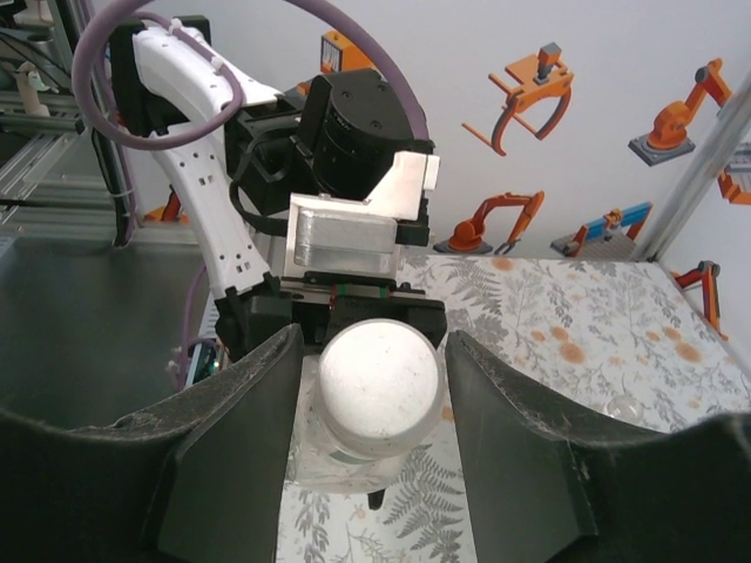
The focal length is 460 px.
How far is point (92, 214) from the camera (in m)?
0.84
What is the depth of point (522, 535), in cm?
7.3
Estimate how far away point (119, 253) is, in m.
0.77
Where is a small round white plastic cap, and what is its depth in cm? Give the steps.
Pixel: (379, 404)
Edge pixels: (379, 319), (379, 456)
Size in pixels = 456 − 319 = 137 px
Actual size ≈ 4.1 cm
Depth = focal length × actual size ÷ size in pixels = 460 × 4.1 ÷ 137 = 13.8 cm
